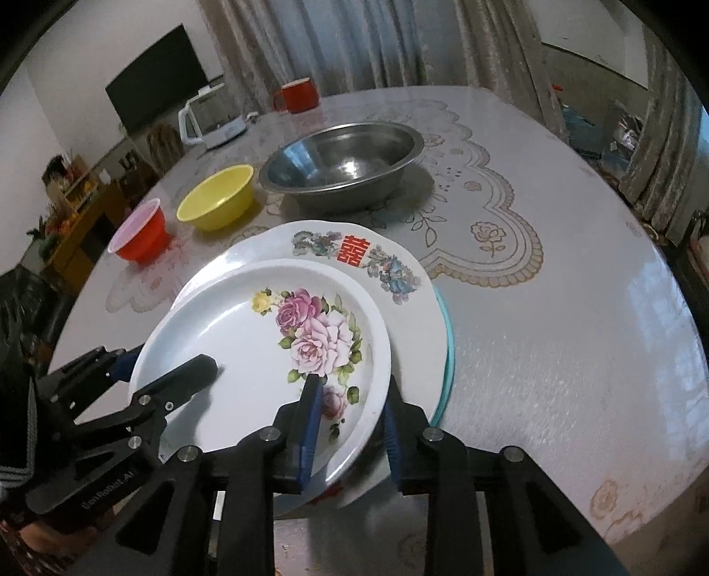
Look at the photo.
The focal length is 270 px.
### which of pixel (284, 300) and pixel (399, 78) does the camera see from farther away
Pixel (399, 78), I'd say.

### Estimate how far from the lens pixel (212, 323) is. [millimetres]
The depth is 174 millimeters.

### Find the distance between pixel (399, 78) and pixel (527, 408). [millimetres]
Around 1915 millimeters, point to point.

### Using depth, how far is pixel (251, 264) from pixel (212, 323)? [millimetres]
About 50 millimeters.

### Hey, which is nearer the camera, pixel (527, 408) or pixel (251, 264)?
Pixel (527, 408) is closer to the camera.

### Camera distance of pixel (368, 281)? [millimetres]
Somewhere near 168 millimeters.

